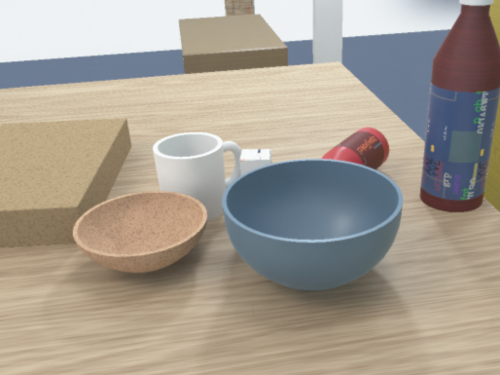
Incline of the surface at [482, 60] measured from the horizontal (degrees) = 64
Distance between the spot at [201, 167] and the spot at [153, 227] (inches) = 3
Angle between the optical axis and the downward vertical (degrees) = 64
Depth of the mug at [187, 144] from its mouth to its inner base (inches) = 3
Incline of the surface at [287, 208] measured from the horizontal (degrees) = 57
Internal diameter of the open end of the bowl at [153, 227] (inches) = 4
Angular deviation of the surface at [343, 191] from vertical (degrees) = 15
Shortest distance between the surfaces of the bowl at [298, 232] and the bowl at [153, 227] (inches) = 1
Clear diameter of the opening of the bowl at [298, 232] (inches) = 6
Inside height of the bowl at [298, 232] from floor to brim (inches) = 3
